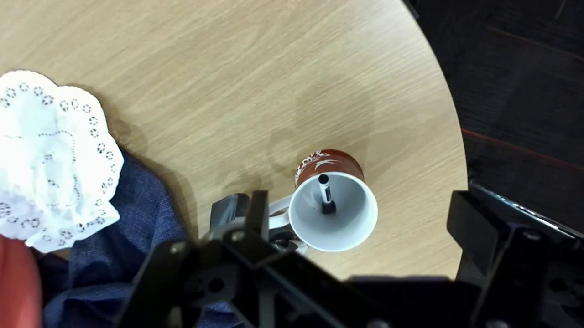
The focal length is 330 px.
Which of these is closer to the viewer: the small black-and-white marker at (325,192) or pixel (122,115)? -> small black-and-white marker at (325,192)
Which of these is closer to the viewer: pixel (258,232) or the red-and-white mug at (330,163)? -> pixel (258,232)
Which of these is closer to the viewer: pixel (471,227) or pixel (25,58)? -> pixel (471,227)
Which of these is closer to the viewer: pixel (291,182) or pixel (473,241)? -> pixel (473,241)
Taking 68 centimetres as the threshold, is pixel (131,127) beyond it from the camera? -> No
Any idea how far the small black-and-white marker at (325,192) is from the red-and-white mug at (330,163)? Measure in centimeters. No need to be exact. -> 4
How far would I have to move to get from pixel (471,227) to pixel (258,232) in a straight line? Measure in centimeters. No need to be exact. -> 9
